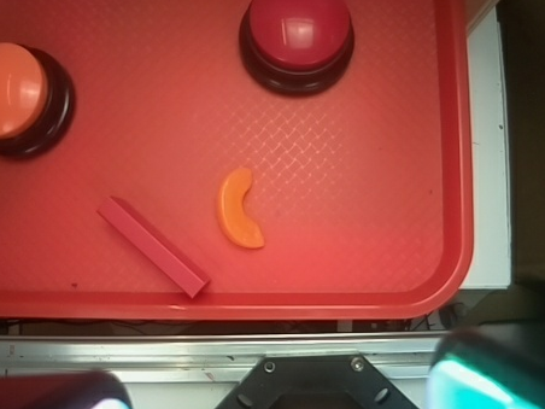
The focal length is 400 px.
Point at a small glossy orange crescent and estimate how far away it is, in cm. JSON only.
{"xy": [240, 208], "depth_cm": 29.0}
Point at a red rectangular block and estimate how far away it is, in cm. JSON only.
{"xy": [152, 246], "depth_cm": 27.1}
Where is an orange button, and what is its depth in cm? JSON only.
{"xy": [7, 94], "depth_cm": 26.6}
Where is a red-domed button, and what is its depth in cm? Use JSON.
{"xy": [296, 30], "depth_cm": 27.3}
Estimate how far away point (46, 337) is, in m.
0.29
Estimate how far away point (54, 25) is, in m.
0.30
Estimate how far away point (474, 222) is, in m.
0.31
